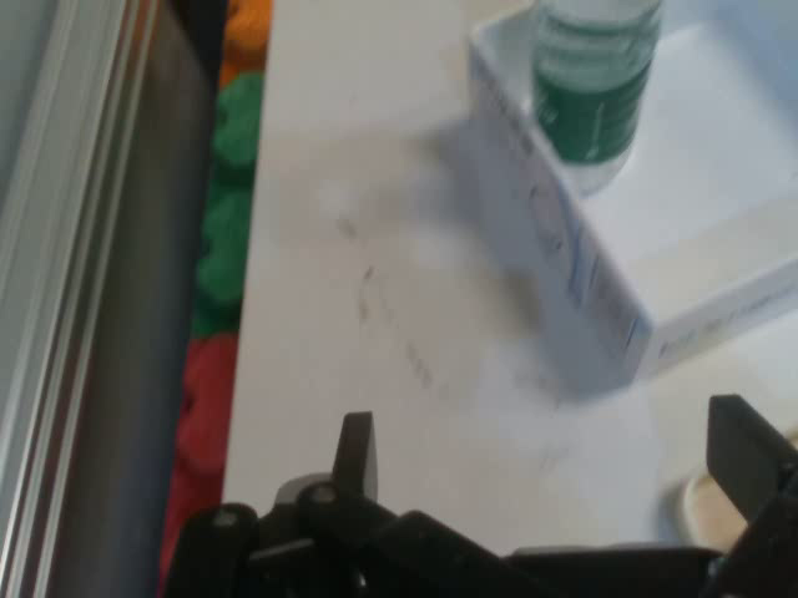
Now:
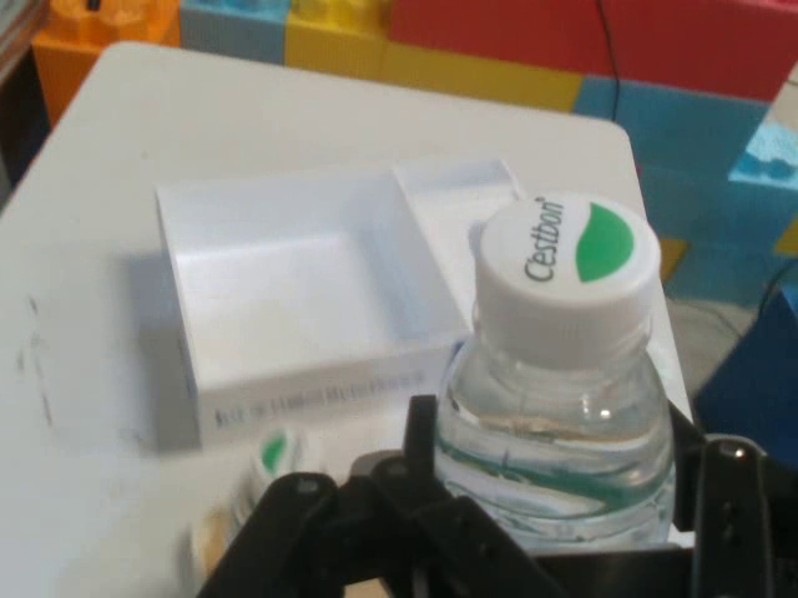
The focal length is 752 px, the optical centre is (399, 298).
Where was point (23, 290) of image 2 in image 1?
[327, 215]
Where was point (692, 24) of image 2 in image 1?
out of view
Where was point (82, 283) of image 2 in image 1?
[390, 188]
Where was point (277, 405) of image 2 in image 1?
[738, 314]
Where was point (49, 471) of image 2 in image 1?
[453, 442]
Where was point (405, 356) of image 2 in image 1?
out of view
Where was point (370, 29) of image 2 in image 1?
out of view
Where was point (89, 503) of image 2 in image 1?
[516, 476]
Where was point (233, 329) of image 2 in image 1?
[600, 206]
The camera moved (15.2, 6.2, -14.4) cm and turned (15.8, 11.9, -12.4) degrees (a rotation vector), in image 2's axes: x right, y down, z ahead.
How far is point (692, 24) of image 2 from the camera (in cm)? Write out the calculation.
Match in image 1: out of view, so can't triangulate
Estimated depth: about 105.2 cm
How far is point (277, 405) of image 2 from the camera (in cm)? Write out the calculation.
Match in image 1: (738, 314)
Lens distortion: small
Corrected for the turn = (738, 314) rotated by (-15.8, -11.9, 12.4) degrees = (544, 575)
Shift in x = 544 - 277 = 267 px
Pixels from centre = 544 - 399 = 145 px
Depth = (focal length * move right - pixels from centre * move ahead) / shift = (752 * 15.2 - 145 * (-14.4)) / 267 = (11430.4 - (-2088)) / 267 = 13518.4 / 267 = 50.6 cm
